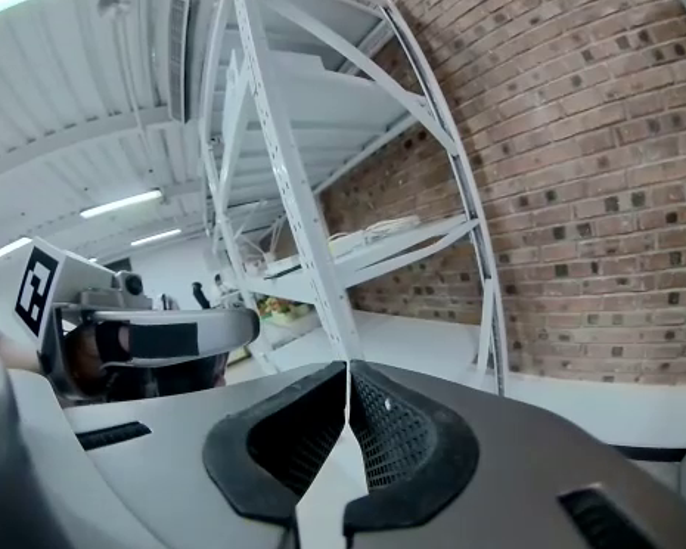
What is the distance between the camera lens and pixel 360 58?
1.273 ft

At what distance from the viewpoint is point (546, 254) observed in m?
0.55

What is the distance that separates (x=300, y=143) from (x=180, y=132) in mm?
2447

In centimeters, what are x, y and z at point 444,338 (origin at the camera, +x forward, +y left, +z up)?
(78.7, -38.3, -24.8)

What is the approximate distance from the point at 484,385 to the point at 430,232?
2.598 ft

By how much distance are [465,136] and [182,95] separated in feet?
6.56

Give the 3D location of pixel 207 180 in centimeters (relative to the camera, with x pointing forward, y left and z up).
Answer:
(145.7, 105.0, 70.3)

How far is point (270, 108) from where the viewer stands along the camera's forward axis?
273 millimetres

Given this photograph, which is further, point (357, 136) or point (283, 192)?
point (357, 136)

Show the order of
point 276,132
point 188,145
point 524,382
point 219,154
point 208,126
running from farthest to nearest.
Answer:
point 188,145, point 219,154, point 208,126, point 524,382, point 276,132

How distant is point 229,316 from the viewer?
119mm

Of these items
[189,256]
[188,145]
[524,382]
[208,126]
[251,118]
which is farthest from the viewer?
[189,256]

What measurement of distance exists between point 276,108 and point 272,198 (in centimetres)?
99.7

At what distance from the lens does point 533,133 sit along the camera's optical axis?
1.466 ft

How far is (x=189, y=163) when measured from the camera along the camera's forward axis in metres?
2.66

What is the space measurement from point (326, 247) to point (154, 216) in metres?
5.60

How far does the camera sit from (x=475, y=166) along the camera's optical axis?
63.0 cm

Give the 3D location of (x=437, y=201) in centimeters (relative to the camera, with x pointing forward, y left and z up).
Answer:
(80.0, -37.2, 28.3)

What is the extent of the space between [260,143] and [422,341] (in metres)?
0.89

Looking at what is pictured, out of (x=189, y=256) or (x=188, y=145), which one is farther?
(x=189, y=256)

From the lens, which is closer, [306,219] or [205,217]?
[306,219]

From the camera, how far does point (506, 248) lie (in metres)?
0.65

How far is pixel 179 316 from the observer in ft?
0.35
